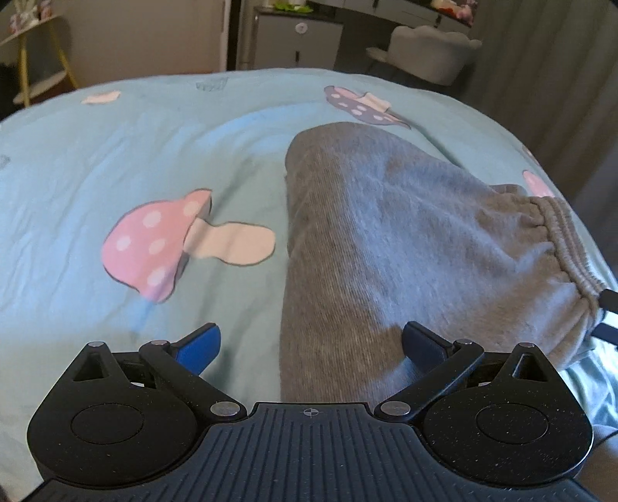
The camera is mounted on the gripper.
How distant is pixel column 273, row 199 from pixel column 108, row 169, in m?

0.185 meters

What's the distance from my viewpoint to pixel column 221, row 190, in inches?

About 9.8 inches from the camera.

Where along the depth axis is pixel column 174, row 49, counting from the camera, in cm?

120.1 centimeters, roughly.

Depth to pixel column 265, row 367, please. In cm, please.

Roughly 16.7 centimeters.

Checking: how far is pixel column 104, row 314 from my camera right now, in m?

Estimated at 0.165 meters.

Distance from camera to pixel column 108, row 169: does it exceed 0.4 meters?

No.

